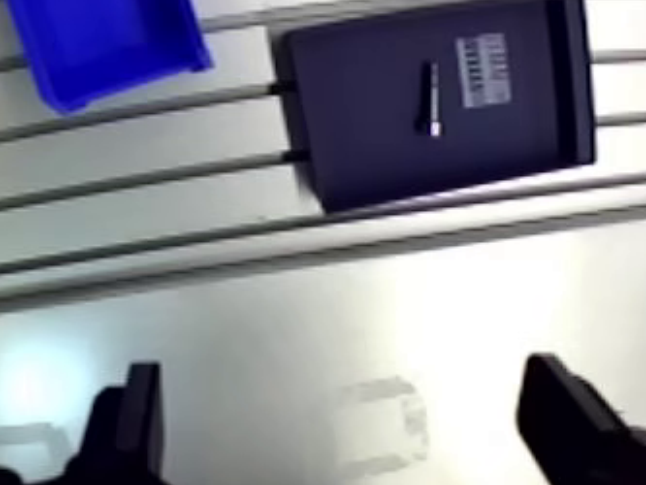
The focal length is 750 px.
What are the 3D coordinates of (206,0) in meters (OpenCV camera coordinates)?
(-0.074, -0.161, 0.472)

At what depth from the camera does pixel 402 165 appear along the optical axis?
0.529 m

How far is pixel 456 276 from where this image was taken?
1.861 ft

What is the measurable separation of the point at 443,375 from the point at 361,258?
12.8 cm

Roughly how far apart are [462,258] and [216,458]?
10.20 inches

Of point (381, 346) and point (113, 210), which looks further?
point (381, 346)

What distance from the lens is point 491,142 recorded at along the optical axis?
53.2 cm

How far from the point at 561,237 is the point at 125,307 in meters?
0.340

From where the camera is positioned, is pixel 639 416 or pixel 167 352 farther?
pixel 639 416

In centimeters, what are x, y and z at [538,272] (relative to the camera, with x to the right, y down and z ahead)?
(17.2, 2.2, 57.6)

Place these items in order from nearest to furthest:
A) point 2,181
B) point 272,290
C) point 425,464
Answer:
point 2,181
point 272,290
point 425,464

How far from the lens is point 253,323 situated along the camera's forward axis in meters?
0.556

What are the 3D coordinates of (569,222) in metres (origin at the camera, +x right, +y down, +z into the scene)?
(0.197, -0.018, 0.571)

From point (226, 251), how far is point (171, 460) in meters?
0.191

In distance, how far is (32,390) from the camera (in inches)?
21.64

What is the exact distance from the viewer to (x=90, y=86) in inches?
17.59

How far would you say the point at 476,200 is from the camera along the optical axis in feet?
1.831

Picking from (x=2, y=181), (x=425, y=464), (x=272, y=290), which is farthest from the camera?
(x=425, y=464)

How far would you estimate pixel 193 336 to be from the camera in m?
0.553

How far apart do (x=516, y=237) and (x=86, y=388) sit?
0.356 metres

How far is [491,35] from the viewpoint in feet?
1.648

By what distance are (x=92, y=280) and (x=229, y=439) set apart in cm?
17.5

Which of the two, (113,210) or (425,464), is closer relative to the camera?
(113,210)
